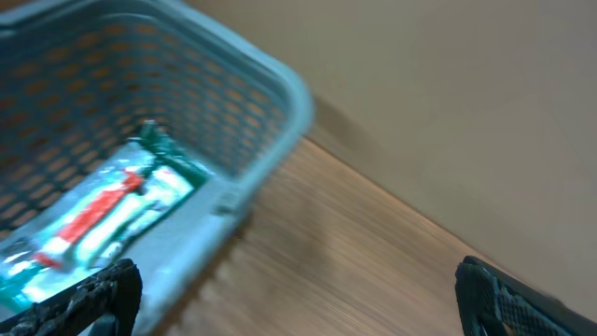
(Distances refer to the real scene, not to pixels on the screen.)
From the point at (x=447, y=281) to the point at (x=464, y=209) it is 52.2 centimeters.
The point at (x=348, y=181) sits 62.8 centimeters from the camera.
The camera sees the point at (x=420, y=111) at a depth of 45.9 centimeters.
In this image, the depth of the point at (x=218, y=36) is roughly 34.0 centimeters.
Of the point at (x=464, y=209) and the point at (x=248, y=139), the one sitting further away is the point at (x=464, y=209).
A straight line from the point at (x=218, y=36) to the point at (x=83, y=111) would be 21.6 centimeters long.
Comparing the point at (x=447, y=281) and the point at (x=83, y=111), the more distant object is the point at (x=83, y=111).
